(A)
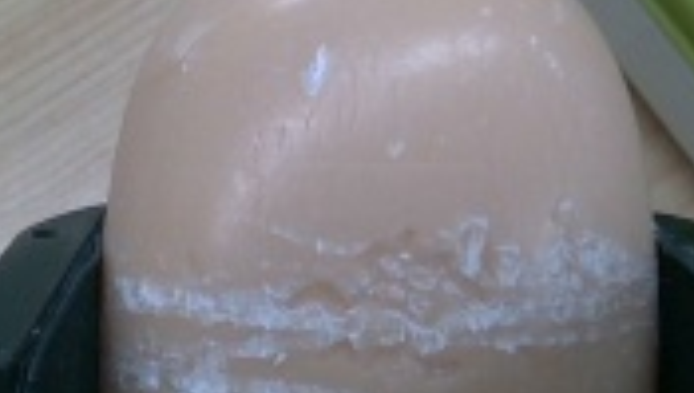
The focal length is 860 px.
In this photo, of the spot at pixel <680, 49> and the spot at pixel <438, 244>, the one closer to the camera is the spot at pixel <438, 244>.
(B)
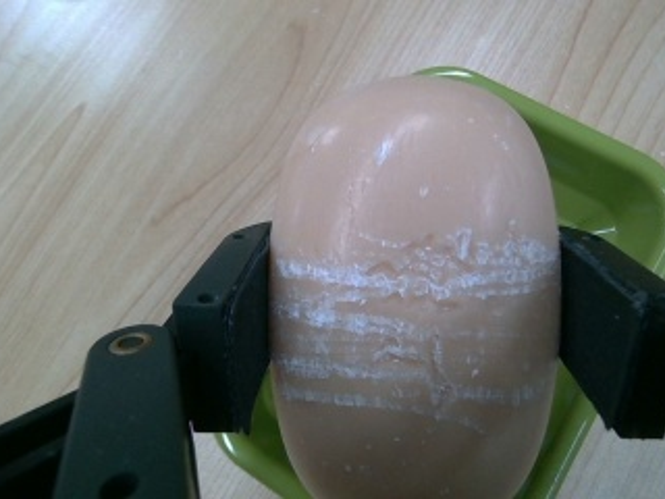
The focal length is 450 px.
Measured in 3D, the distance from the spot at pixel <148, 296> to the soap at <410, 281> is 13.1 centimeters.
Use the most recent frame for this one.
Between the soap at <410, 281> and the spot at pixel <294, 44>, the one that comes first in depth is the soap at <410, 281>.
